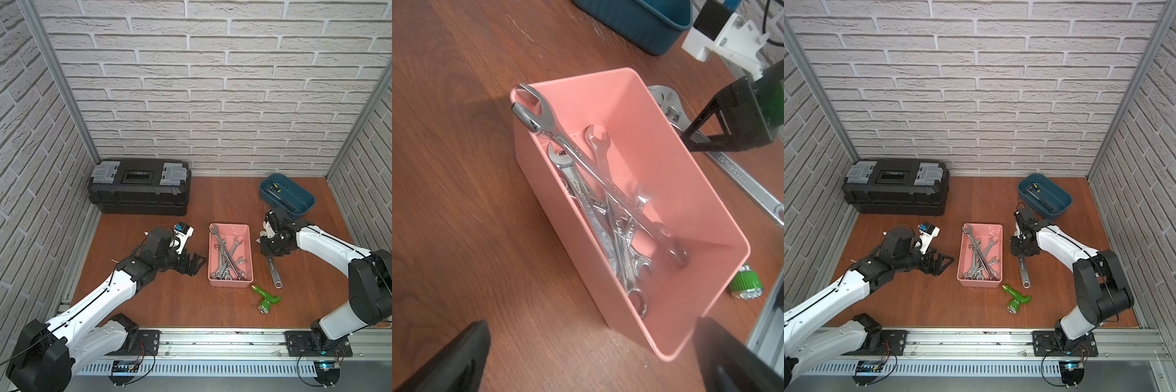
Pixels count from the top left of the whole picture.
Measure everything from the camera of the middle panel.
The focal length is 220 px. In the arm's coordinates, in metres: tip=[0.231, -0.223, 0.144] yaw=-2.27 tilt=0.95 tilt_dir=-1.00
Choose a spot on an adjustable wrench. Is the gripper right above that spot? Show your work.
Adjustable wrench: pixel (746, 182)
Spot straight below the gripper: (542, 312)
Error right in the picture ≈ 0.239 m
Error up in the picture ≈ 0.141 m
Picture right, in the arm's axes = (cos(yaw), sin(yaw)) = (cos(-2.27), sin(-2.27)) = (-0.644, -0.765)
Picture up, in the arm's axes = (-sin(yaw), cos(yaw)) = (0.765, -0.644)
Move = error right · picture right + error up · picture up = 0.239 · (-0.644, -0.765) + 0.141 · (0.765, -0.644) = (-0.046, -0.274) m
Target = tip + move = (0.231, -0.223) + (-0.046, -0.274) = (0.185, -0.497) m
Distance to move = √((-0.046)² + (-0.274)²) = 0.278 m
Lined up (within 0.02 m)? 0.278 ≥ 0.02, so no
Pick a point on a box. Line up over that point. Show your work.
Box: pixel (675, 170)
Spot straight below the gripper: (542, 312)
Error right in the picture ≈ 0.132 m
Error up in the picture ≈ 0.140 m
Picture right, in the arm's axes = (cos(yaw), sin(yaw)) = (cos(-2.27), sin(-2.27)) = (-0.644, -0.765)
Picture up, in the arm's axes = (-sin(yaw), cos(yaw)) = (0.765, -0.644)
Move = error right · picture right + error up · picture up = 0.132 · (-0.644, -0.765) + 0.140 · (0.765, -0.644) = (0.022, -0.191) m
Target = tip + move = (0.231, -0.223) + (0.022, -0.191) = (0.253, -0.414) m
Distance to move = √(0.022² + (-0.191)²) = 0.192 m
Lined up before moving (within 0.02 m)? 0.192 ≥ 0.02, so no
